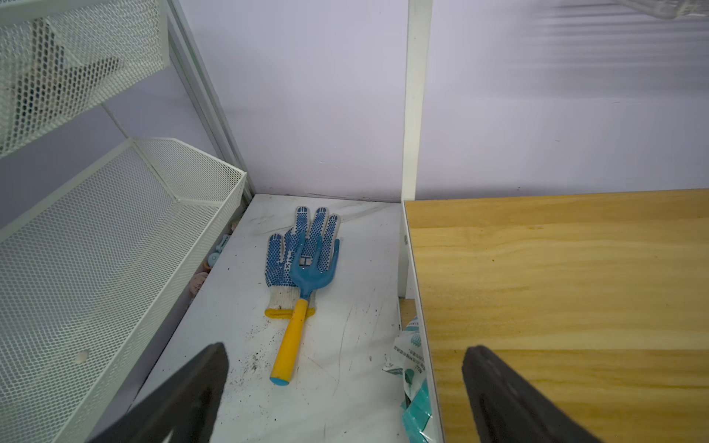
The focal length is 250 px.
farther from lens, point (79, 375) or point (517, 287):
point (79, 375)
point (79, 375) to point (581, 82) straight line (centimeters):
62.3
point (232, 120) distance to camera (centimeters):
46.5
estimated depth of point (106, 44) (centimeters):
19.4
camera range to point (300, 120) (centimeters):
43.7
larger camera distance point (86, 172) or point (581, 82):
point (581, 82)
